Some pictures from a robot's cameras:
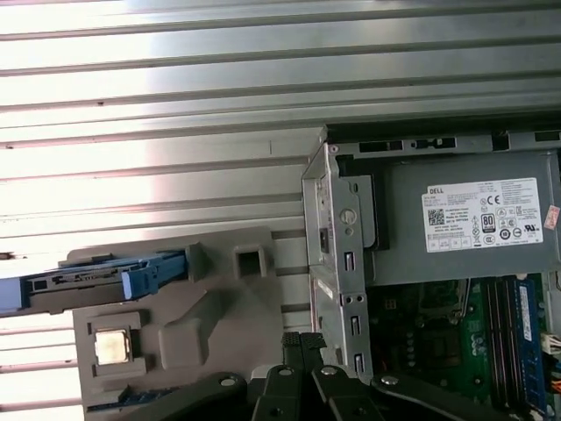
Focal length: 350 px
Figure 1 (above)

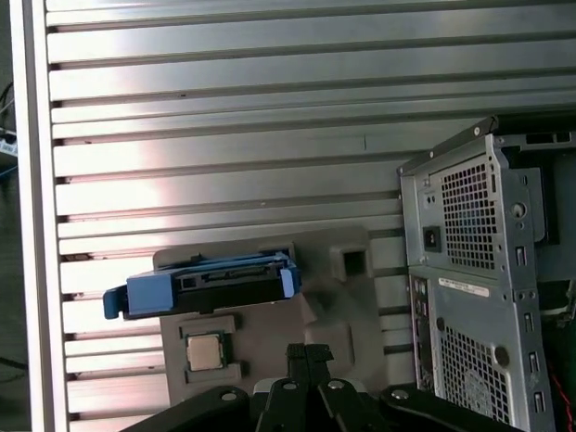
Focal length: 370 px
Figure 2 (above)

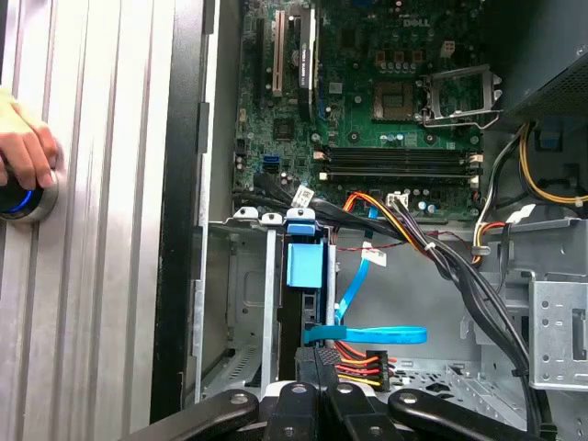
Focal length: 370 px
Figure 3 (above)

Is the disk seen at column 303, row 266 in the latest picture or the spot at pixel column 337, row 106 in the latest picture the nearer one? the disk seen at column 303, row 266 in the latest picture
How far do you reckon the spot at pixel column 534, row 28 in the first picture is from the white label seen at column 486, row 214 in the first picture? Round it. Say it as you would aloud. thirty-two centimetres
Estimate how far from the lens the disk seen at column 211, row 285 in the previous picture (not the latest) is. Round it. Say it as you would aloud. twenty-two centimetres
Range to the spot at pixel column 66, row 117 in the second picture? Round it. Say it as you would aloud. thirty-eight centimetres
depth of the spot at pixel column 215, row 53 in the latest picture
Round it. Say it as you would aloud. twenty-three centimetres
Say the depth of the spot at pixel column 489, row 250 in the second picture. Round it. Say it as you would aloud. twenty-five centimetres
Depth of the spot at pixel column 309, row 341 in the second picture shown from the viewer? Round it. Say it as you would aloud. thirty-six centimetres
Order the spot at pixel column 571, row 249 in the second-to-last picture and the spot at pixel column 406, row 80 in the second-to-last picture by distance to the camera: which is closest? the spot at pixel column 571, row 249 in the second-to-last picture
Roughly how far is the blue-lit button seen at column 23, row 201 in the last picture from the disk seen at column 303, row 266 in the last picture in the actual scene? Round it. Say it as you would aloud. thirty-three centimetres
